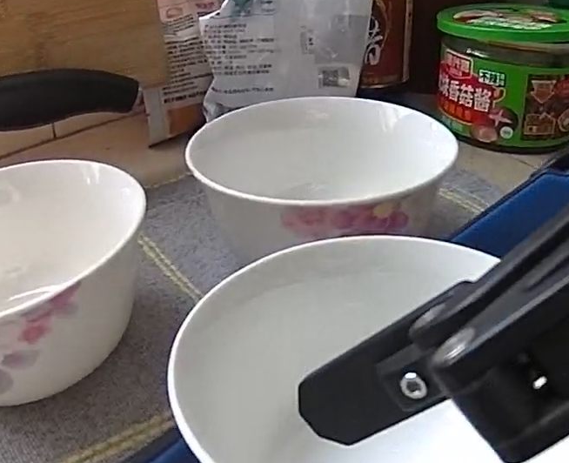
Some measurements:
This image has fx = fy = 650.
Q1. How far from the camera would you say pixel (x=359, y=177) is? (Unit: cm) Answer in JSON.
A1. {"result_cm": 30.7}

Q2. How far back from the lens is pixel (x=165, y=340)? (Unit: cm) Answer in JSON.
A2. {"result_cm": 24.3}

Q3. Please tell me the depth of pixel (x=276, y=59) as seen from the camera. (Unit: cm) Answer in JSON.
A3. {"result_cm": 38.5}

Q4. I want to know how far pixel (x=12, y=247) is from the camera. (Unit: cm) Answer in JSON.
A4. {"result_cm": 26.0}

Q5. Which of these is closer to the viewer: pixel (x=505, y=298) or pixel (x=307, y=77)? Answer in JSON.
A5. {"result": "pixel (x=505, y=298)"}

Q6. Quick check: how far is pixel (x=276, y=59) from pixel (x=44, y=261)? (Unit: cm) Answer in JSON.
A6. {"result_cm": 19.3}

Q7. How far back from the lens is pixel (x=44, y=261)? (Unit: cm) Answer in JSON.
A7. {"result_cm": 26.3}

